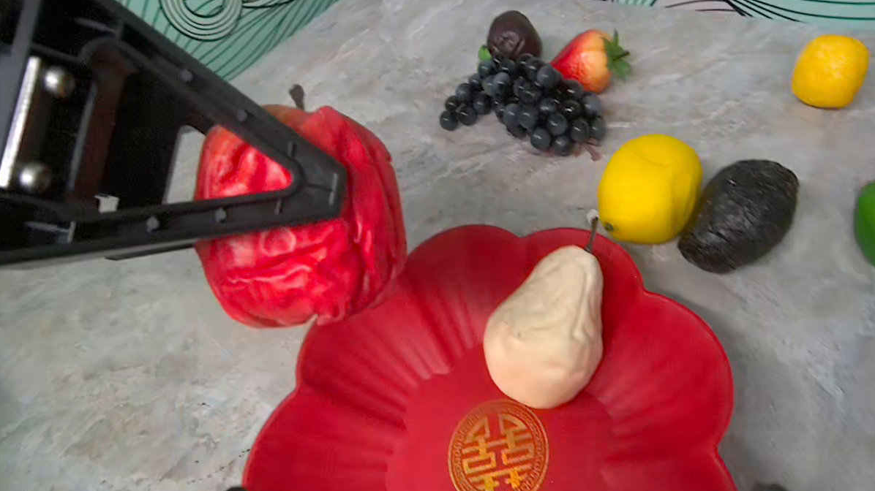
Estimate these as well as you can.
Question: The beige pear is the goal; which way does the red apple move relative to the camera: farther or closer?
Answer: farther

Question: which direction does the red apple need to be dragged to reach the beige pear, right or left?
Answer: right

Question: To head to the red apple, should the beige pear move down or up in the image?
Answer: up

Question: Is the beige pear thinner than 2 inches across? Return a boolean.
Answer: False

